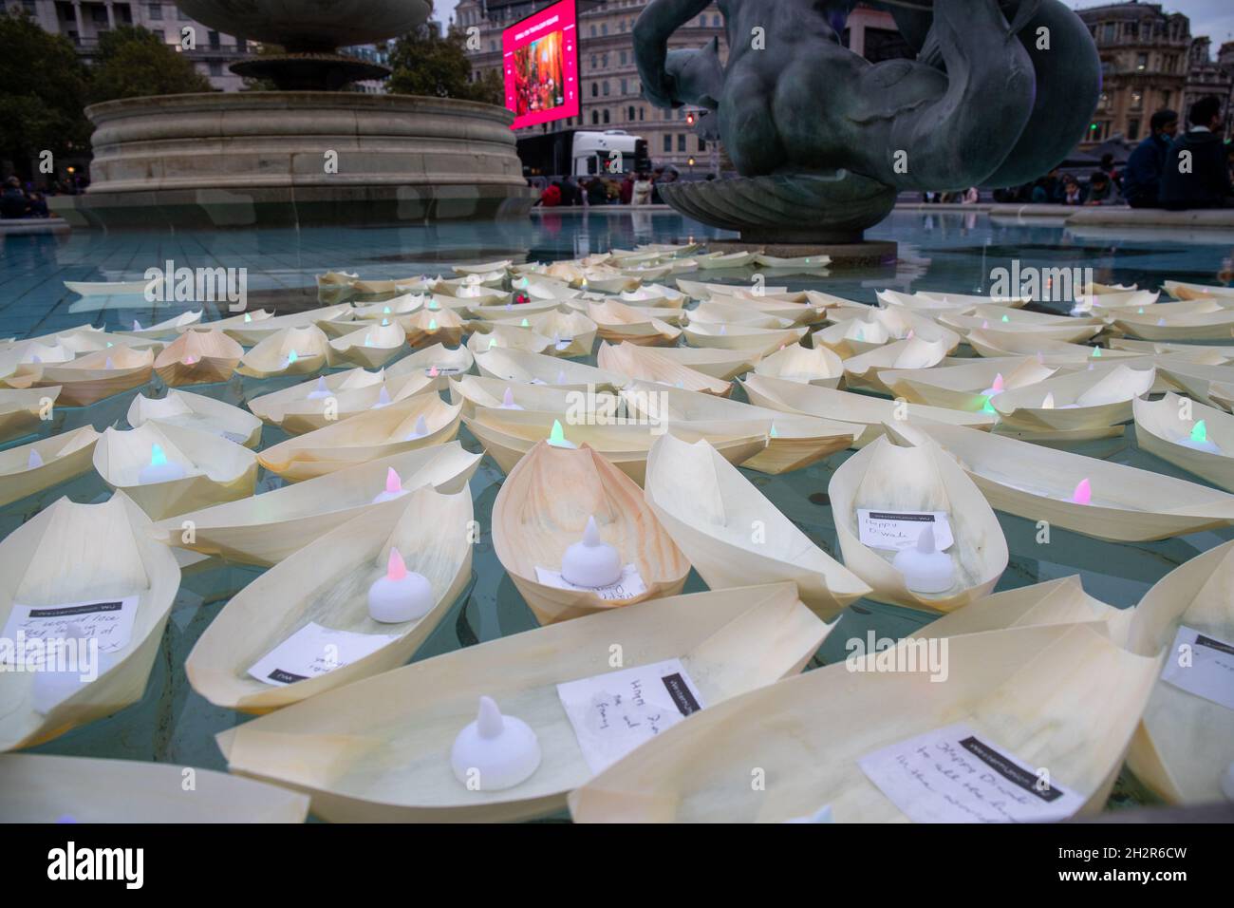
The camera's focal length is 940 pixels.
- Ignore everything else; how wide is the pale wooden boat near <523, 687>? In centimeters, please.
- 8.1 cm
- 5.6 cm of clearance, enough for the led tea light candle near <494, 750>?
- yes
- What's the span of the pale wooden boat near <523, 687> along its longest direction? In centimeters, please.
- 27.7 cm
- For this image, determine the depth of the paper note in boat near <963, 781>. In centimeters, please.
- 41.1 cm
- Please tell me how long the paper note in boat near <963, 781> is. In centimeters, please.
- 10.0 cm
